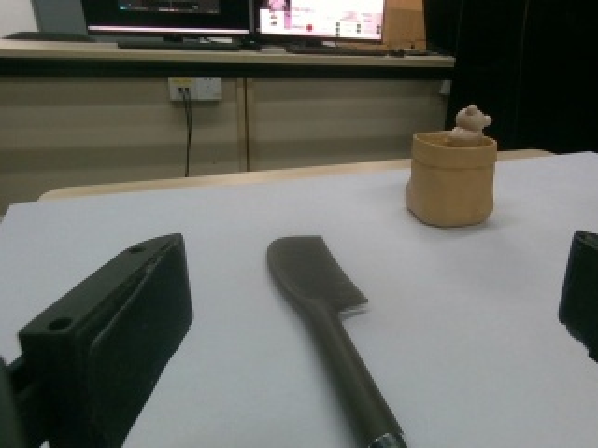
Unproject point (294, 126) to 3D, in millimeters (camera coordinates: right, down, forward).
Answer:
(-14, -391, 1626)

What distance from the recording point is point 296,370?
219 mm

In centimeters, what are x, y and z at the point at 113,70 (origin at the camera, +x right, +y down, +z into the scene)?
(-57.2, -47.8, 130.6)

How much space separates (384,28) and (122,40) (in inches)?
43.72

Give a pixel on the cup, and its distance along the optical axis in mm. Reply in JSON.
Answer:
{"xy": [451, 176], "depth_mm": 348}

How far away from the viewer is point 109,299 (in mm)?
69

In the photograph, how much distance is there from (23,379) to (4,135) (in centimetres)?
154.0

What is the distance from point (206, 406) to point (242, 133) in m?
1.414

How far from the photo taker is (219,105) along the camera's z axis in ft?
4.822

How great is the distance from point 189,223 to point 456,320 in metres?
0.242

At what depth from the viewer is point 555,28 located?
1.253 meters

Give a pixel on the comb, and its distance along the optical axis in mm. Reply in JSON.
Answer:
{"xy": [327, 308], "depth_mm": 247}

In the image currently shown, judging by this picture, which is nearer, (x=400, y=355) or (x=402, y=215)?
(x=400, y=355)

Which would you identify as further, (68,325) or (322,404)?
(322,404)

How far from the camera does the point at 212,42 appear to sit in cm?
168.2

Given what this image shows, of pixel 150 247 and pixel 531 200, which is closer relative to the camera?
pixel 150 247

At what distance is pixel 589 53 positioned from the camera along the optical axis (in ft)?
3.763

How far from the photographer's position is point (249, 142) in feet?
5.199

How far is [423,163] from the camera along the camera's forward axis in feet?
1.170
